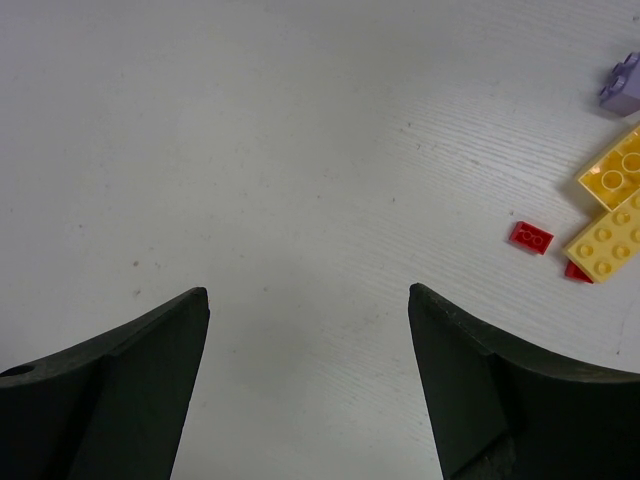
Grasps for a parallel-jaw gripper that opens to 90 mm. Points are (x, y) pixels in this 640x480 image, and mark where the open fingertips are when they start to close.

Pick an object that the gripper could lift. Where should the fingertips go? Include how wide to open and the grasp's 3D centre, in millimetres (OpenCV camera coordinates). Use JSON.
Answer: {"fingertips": [[516, 260], [542, 213]], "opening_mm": 38, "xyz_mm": [151, -4, 287]}

